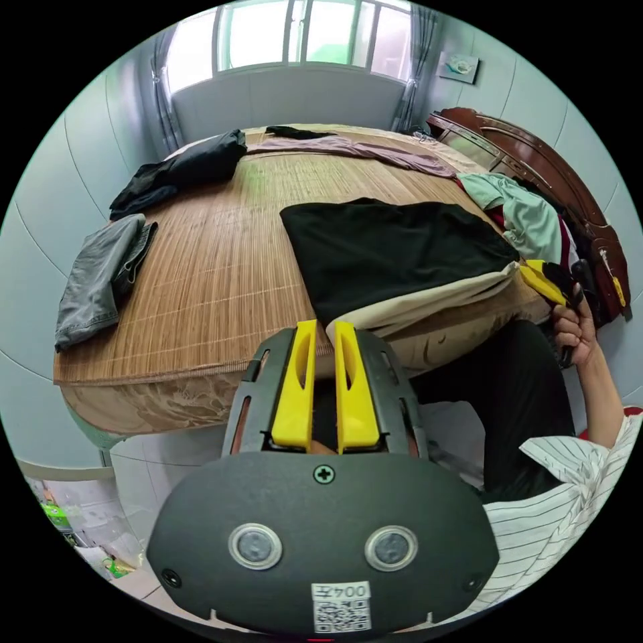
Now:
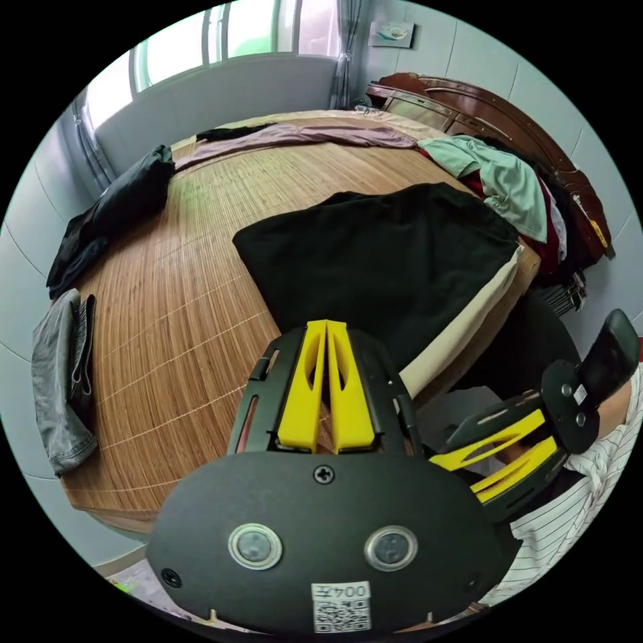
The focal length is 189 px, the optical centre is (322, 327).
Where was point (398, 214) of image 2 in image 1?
[407, 220]
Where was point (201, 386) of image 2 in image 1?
[228, 291]
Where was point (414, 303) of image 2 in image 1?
[396, 276]
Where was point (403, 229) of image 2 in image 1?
[407, 231]
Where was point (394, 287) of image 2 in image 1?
[384, 263]
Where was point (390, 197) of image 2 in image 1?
[404, 207]
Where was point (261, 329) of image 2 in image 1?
[282, 266]
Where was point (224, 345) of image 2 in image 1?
[254, 271]
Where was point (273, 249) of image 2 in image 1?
[306, 221]
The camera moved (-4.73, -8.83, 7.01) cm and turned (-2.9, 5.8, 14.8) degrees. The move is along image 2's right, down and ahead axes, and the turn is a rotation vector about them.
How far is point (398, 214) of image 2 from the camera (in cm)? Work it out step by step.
In image 1: (407, 220)
Lens distortion: too large to triangulate
Estimated depth: about 27.0 cm
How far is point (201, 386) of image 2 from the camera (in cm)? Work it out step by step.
In image 1: (228, 291)
Lens distortion: too large to triangulate
Estimated depth: about 17.2 cm
